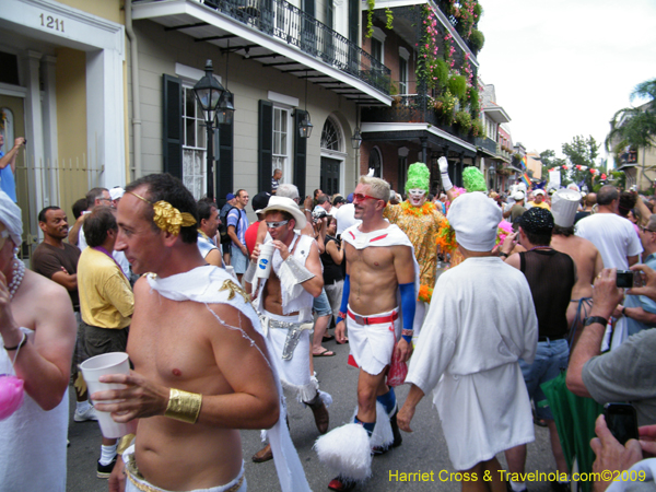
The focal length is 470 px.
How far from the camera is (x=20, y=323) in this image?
6.36 feet

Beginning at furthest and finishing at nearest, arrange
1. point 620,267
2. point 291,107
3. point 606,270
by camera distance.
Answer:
point 291,107 > point 620,267 > point 606,270

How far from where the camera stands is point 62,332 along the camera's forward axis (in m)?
2.02

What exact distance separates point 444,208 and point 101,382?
42.4 ft

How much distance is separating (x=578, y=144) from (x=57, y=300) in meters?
87.2

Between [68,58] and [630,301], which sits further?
[68,58]

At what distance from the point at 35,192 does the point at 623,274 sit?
325 inches

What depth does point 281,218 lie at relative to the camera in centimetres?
381

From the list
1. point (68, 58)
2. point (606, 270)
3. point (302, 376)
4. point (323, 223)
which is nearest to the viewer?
point (606, 270)

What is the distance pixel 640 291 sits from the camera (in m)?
2.87

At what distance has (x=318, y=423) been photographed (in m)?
4.01

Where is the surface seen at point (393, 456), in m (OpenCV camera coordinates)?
(0.52, 1.67, 3.74)

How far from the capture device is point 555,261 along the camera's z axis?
3.37m

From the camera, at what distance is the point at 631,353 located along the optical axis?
1759 millimetres

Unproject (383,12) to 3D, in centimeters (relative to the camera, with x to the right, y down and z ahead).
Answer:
(207, -874, 1770)

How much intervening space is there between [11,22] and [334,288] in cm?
595

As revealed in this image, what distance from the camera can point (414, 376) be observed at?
2557mm

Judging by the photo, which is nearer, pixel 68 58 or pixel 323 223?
pixel 323 223

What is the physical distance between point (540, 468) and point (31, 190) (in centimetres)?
799

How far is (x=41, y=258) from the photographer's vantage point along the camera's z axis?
446 centimetres

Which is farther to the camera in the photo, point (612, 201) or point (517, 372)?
point (612, 201)

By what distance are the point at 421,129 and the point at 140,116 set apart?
11.2 metres

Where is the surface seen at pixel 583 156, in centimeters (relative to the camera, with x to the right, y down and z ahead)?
(4027, -1406, 7456)
